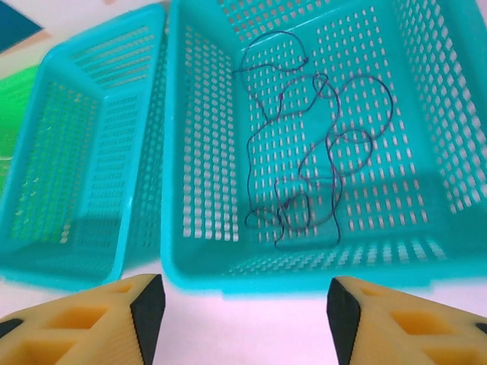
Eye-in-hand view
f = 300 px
Q: do i go right to grab the teal basket located at (412, 213)?
A) Yes
B) No
A: A)
Q: how far do the fingers have to go forward to get to the teal basket located at (412, 213)
A) 269mm
B) 95mm
C) 160mm
D) 452mm
A: C)
